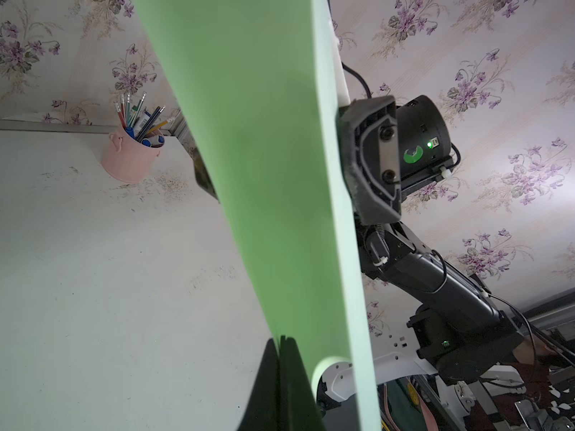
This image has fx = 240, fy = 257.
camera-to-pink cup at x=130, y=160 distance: 20.7 inches
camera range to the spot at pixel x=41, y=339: 12.9 inches
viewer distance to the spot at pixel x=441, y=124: 8.7 inches
